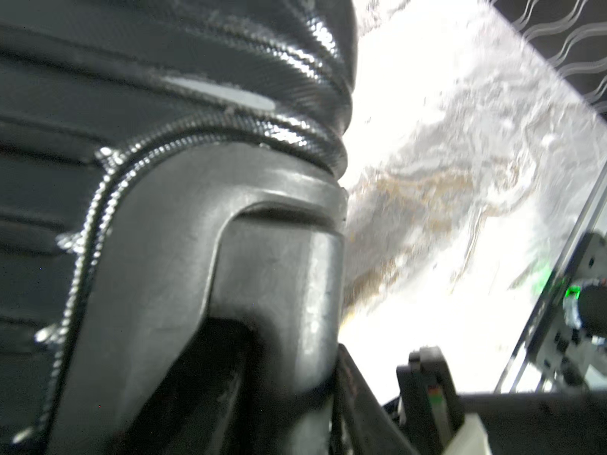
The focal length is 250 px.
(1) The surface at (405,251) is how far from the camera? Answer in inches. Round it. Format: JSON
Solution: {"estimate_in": 12}
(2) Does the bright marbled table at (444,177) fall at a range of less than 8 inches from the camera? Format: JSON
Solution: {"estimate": false}
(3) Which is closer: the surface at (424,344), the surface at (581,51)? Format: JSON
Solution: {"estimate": "surface at (424,344)"}
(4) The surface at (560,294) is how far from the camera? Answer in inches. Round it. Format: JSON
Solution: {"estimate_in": 14}
